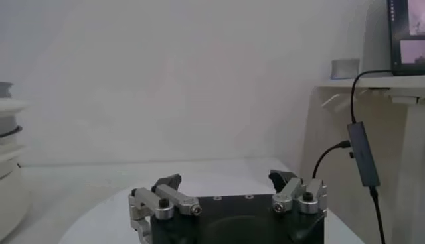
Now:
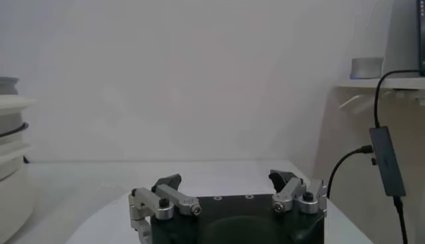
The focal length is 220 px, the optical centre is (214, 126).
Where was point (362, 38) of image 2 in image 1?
[340, 40]
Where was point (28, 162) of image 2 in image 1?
[20, 166]
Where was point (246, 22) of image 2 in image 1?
[231, 27]
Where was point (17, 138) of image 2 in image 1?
[12, 140]
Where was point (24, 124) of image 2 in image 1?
[18, 127]
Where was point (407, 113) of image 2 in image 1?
[382, 109]
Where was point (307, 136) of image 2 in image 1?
[292, 134]
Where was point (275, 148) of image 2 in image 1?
[263, 146]
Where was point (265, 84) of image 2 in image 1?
[252, 85]
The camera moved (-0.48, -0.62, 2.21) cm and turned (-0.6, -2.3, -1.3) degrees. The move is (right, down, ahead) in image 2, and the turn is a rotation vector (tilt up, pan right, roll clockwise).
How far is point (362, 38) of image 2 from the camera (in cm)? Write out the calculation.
In image 1: (340, 40)
Lens distortion: small
With the camera's turn undone = (340, 40) rotated by (0.6, 2.3, 1.3) degrees = (355, 38)
Disparity in x = 355 - 362 = -7 px, too small to triangulate
Estimated depth ≈ 57.2 cm
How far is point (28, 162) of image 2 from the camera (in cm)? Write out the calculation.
In image 1: (20, 166)
Lens distortion: small
With the camera's turn undone = (20, 166) rotated by (0.6, 2.3, 1.3) degrees = (35, 158)
Disparity in x = 35 - 28 = 7 px, too small to triangulate
Estimated depth ≈ 59.7 cm
